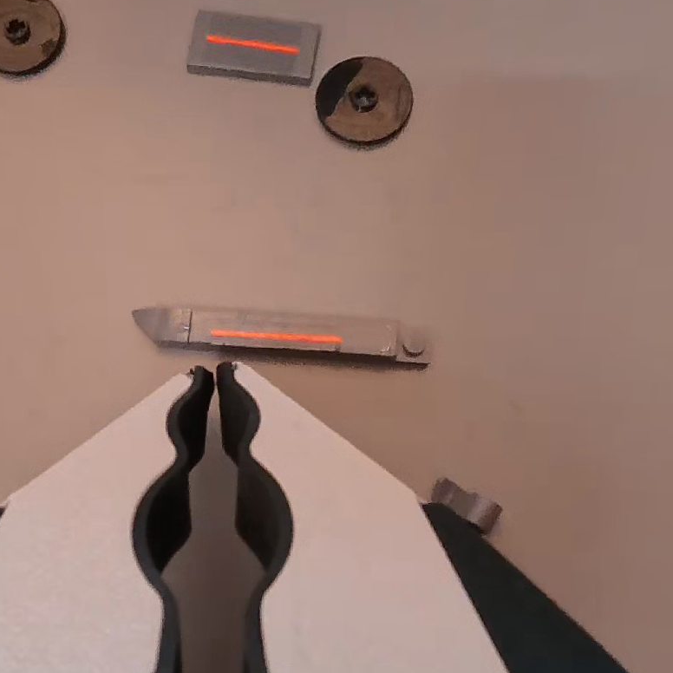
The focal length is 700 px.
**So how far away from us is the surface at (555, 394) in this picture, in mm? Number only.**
173

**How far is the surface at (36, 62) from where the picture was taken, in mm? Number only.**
185

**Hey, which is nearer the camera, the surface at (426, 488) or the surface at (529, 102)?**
surface at (426, 488)

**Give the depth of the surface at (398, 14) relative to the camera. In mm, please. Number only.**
201

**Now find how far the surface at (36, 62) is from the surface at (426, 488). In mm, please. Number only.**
147

